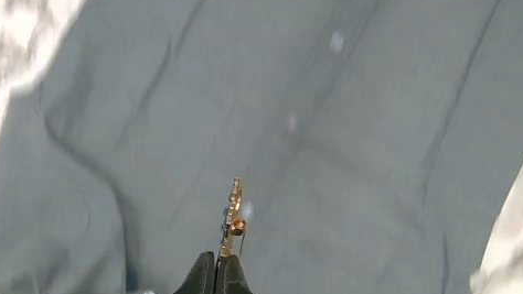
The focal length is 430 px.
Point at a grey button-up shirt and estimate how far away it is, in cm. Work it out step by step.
Location: (375, 83)
Endpoints: (10, 109), (520, 165)
Span in the image = √((520 - 10)² + (165 - 109)²) = 513 px
Real span ≈ 46.1 cm
Distance = focal length · real span / span in the image = 430 · 46.1 / 513 = 38.6 cm
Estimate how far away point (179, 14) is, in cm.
38.8
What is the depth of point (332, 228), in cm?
38.9
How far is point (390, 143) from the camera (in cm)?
39.2
